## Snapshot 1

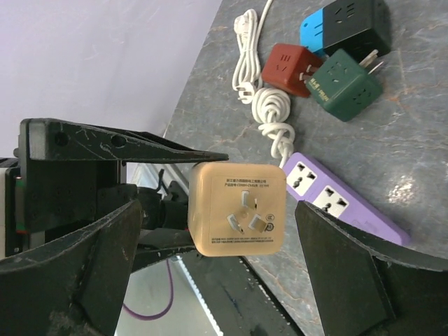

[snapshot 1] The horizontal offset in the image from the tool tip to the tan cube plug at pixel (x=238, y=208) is 1.1 cm to the right.
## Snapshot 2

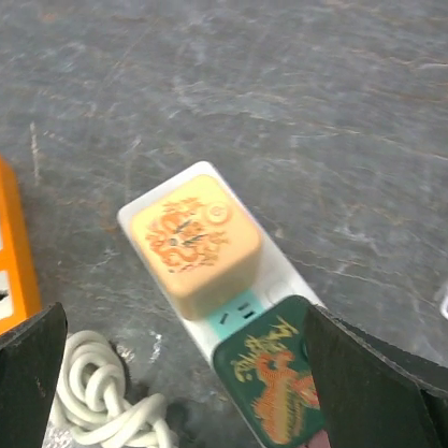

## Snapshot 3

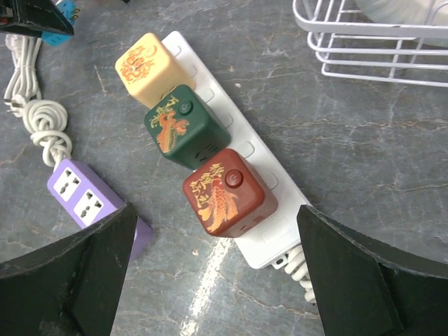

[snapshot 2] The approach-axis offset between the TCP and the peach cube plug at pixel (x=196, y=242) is 6.6 cm.
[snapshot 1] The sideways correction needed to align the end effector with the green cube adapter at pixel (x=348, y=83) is 14.0 cm to the right.
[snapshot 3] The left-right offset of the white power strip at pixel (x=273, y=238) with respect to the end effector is 5.1 cm to the right.
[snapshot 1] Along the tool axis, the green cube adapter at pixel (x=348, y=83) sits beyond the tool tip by 18.2 cm.
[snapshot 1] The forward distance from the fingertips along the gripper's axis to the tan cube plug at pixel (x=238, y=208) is 0.7 cm.
